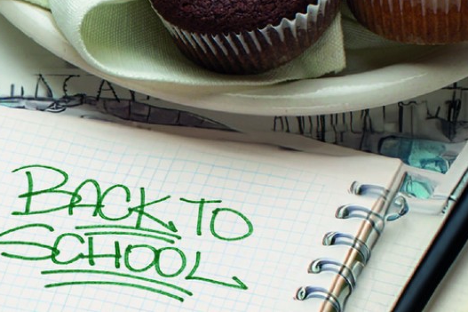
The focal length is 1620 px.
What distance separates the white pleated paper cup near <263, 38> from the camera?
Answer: 559 mm
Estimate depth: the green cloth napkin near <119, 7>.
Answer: 591 mm
